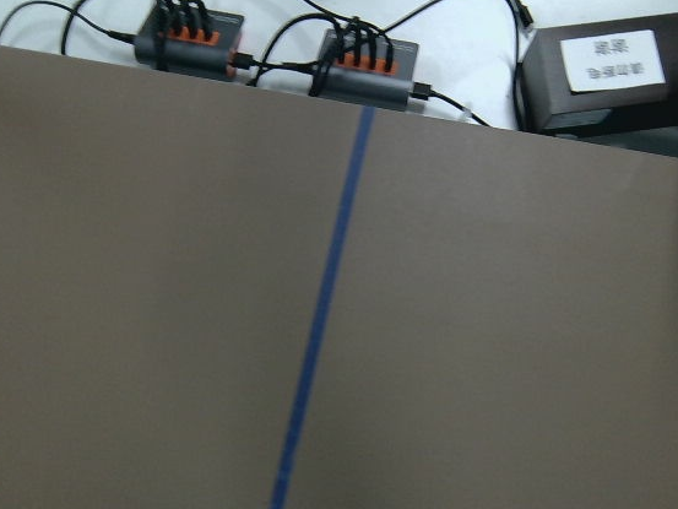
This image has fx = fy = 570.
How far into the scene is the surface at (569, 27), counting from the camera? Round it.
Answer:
18 inches
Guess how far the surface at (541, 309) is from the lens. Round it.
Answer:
16 inches
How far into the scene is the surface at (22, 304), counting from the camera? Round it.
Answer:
17 inches
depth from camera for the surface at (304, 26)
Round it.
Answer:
22 inches
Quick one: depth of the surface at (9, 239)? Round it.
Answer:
17 inches
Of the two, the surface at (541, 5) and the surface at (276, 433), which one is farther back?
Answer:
the surface at (541, 5)
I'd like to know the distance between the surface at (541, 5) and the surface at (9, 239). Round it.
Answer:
20 inches
